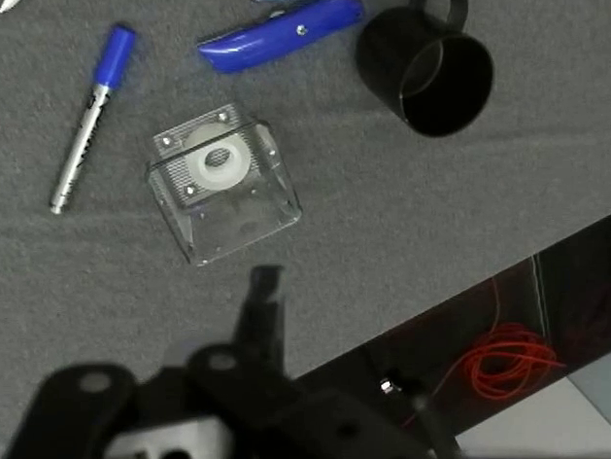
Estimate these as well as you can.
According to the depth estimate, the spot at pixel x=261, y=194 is 61.4 centimeters from the camera.
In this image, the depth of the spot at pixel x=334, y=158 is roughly 66.7 centimeters.
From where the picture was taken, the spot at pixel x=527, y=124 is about 72.1 centimeters away.
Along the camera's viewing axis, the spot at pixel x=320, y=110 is 63.5 centimeters out.
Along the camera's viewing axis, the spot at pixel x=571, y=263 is 194.4 centimeters out.
